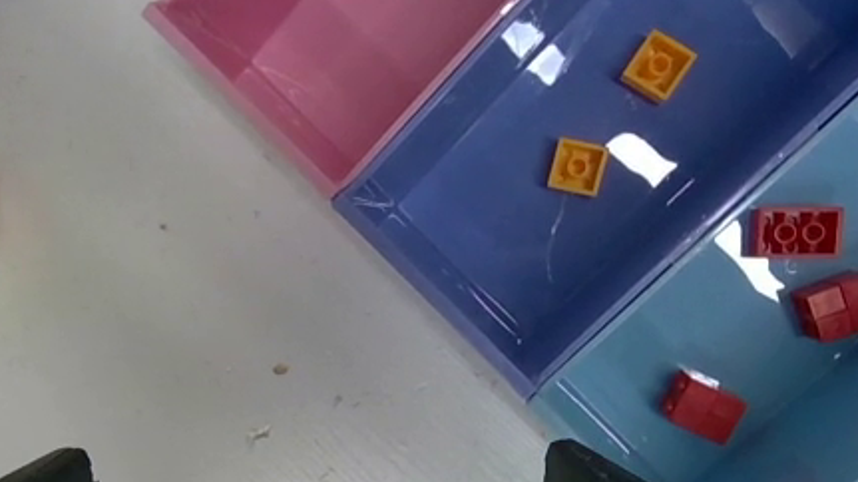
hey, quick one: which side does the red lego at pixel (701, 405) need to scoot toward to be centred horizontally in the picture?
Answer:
left
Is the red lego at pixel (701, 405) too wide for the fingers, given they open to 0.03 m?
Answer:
No.
